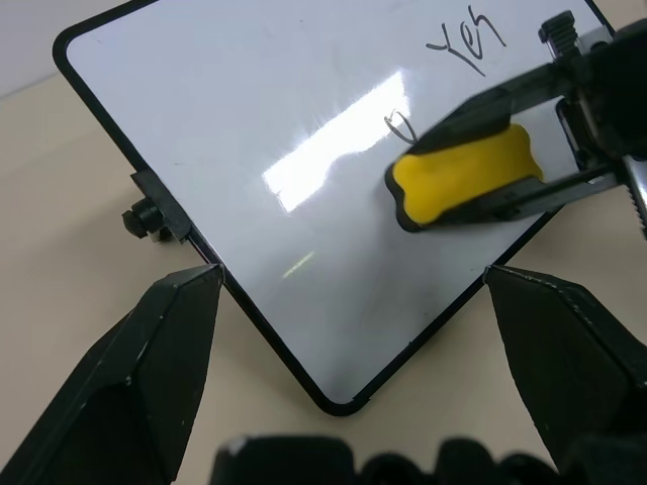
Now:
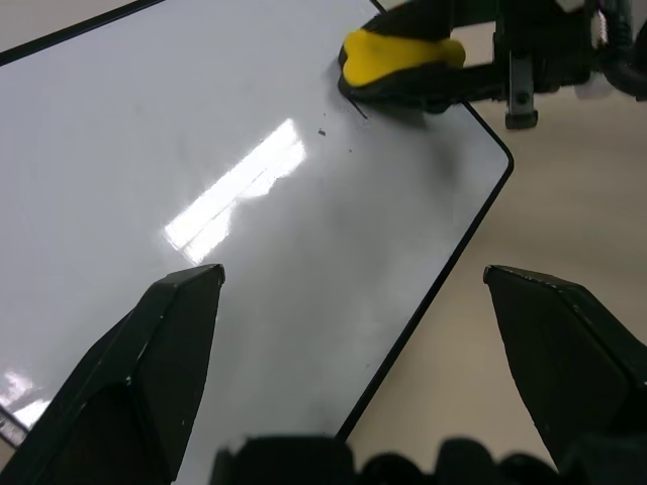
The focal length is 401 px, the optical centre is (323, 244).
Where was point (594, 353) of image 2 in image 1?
on the gripper
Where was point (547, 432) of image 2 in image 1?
on the gripper
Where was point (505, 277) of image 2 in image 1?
on the gripper
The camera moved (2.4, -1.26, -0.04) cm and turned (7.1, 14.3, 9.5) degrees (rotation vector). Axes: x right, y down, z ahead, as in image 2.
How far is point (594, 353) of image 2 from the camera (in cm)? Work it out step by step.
Match in image 1: it moves with the camera, so can't triangulate
Depth ~ 6.4 cm
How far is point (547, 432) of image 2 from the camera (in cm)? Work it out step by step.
Match in image 1: it moves with the camera, so can't triangulate
Depth ~ 7.6 cm
